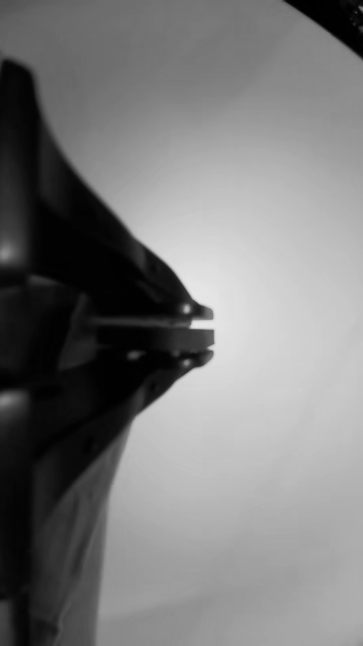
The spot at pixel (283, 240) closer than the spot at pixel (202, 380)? No
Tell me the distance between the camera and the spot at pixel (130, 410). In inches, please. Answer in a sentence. Looking through the camera, the spot at pixel (130, 410) is about 3.0 in away.
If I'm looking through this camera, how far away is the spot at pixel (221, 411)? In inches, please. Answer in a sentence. The scene depth at the spot at pixel (221, 411) is 9.0 in.
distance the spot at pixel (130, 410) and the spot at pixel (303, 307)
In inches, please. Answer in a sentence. The Euclidean distance from the spot at pixel (130, 410) to the spot at pixel (303, 307) measures 9.6 in.
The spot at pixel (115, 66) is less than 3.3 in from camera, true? No
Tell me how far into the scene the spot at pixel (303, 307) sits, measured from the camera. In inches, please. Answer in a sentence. In camera coordinates, the spot at pixel (303, 307) has a depth of 10.8 in.
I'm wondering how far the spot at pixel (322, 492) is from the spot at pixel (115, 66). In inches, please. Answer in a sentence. The vector from the spot at pixel (115, 66) to the spot at pixel (322, 492) has a length of 16.3 in.
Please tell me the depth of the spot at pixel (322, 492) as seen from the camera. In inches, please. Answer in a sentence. From the viewpoint of this photo, the spot at pixel (322, 492) is 11.0 in away.
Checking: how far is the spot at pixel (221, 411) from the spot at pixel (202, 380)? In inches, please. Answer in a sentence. The spot at pixel (202, 380) lies at a distance from the spot at pixel (221, 411) of about 1.3 in.
